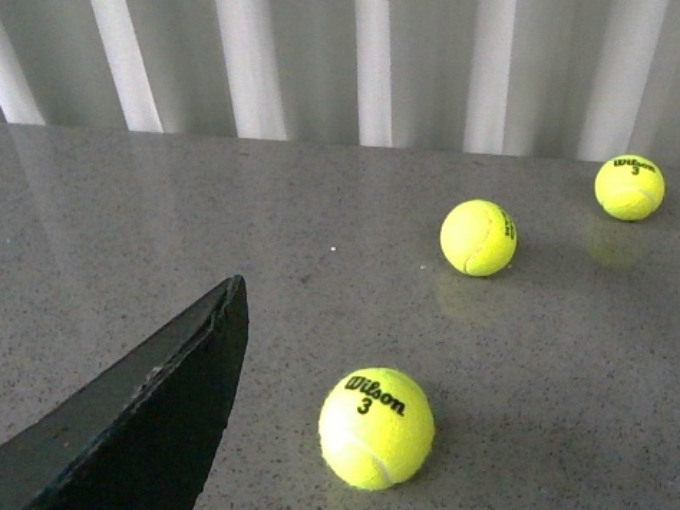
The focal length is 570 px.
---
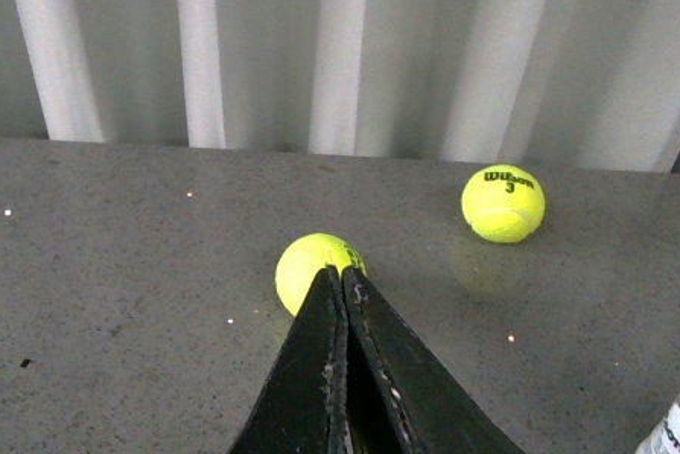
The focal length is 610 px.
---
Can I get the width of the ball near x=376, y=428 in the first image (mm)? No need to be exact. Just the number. 68
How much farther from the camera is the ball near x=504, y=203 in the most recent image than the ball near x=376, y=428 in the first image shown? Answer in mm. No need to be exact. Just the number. 199
